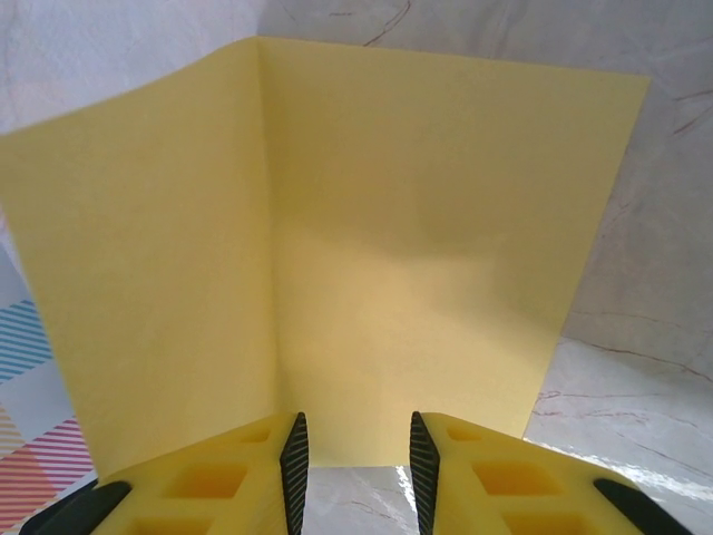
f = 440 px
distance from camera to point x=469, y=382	0.122 m.
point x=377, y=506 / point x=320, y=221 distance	0.133 m.
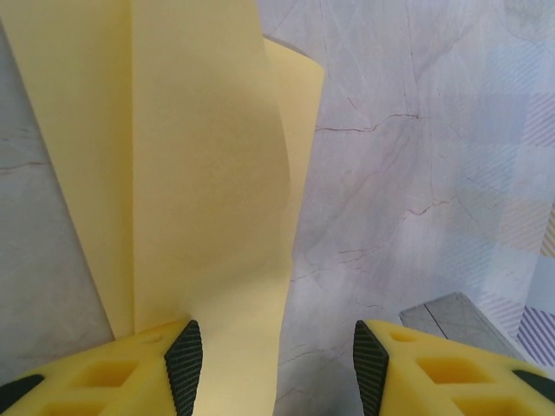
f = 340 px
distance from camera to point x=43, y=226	0.065 m.
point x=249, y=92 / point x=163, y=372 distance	0.069 m.
